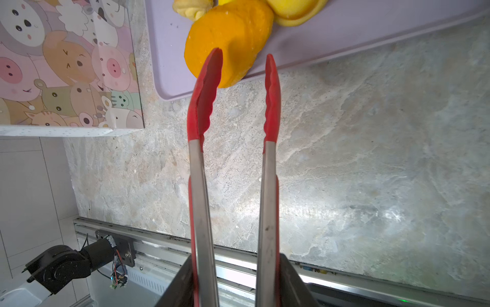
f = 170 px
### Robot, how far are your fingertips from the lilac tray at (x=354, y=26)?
21.1 centimetres.

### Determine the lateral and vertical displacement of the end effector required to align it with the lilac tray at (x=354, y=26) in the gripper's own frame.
Right by 11.1 centimetres; up by 12.3 centimetres.

